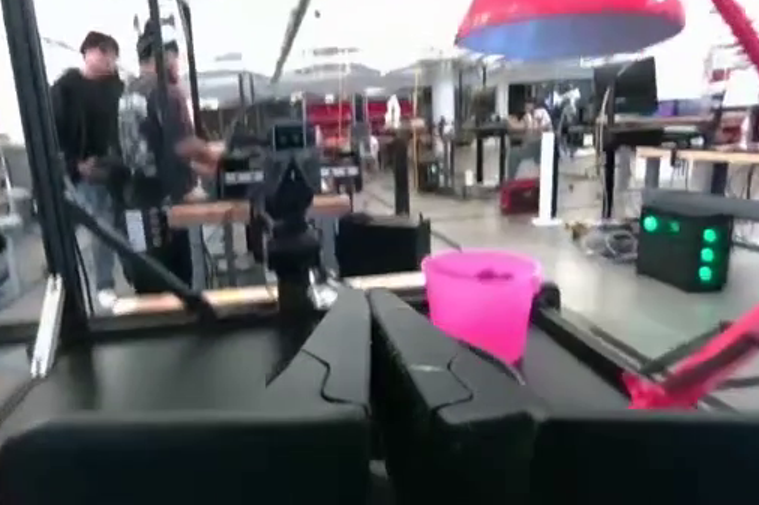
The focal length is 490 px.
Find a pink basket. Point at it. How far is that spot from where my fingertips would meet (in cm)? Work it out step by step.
Where the fingertips would meet: at (359, 315), depth ≈ 10.9 cm
Pink basket: at (480, 298), depth ≈ 58.3 cm
Ahead = object depth - fingertip depth = 58.3 - 10.9 = 47.4 cm
Right of the fingertips ≈ 19.2 cm
Down from the fingertips ≈ 6.1 cm
Distance = √(ahead² + right² + down²) = √(47.4² + 19.2² + 6.1²) = 51.5 cm
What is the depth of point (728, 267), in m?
2.971
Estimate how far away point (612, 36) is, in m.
0.279
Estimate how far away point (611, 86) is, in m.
3.452
